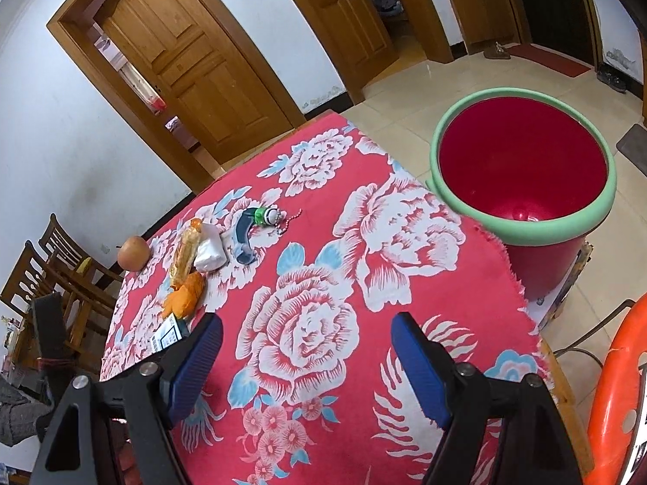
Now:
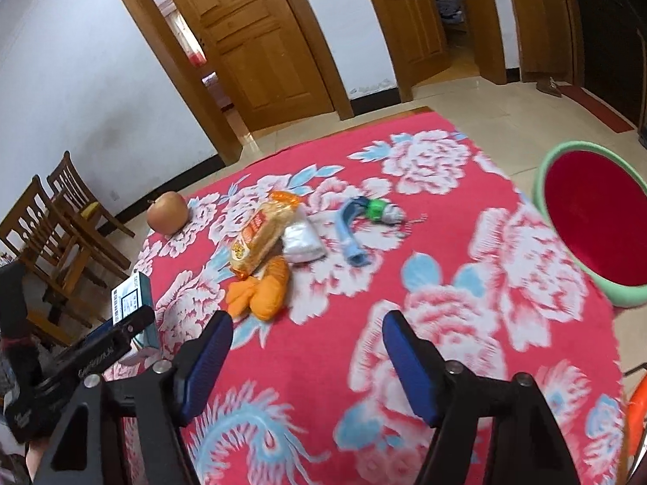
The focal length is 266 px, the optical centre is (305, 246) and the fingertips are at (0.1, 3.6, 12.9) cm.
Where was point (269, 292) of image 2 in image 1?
[181, 298]
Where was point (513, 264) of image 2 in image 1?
[374, 232]
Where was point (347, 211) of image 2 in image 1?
[241, 222]
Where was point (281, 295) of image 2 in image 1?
[191, 298]
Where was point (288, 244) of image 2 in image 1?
[197, 259]
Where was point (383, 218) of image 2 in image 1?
[266, 221]
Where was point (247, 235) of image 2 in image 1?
[175, 258]
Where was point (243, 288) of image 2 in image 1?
[174, 297]
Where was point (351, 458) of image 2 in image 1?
[239, 415]
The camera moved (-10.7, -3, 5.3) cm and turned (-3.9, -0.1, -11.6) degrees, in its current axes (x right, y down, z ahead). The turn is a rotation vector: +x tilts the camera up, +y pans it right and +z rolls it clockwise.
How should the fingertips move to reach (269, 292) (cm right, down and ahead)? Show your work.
In image 1: (181, 298)
Lens distortion: too large to triangulate
Estimated depth: about 21.5 cm
Right of the camera: about -3.0 cm
Down from the camera: about 3.9 cm
From the fingertips = (right, down, depth) - fingertips = (-3.0, 3.9, 21.5) - (0.1, 3.6, 12.9) = (-3.1, 0.3, 8.6) cm
Would closing now pinch that exact spot? no
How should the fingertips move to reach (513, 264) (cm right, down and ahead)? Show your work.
In image 1: (374, 232)
Lens distortion: too large to triangulate
Estimated depth: about 16.5 cm
Right of the camera: about 16.8 cm
Down from the camera: about 1.5 cm
From the fingertips = (right, down, depth) - fingertips = (16.8, 1.5, 16.5) - (0.1, 3.6, 12.9) = (16.7, -2.1, 3.6) cm
Would closing now pinch that exact spot? no
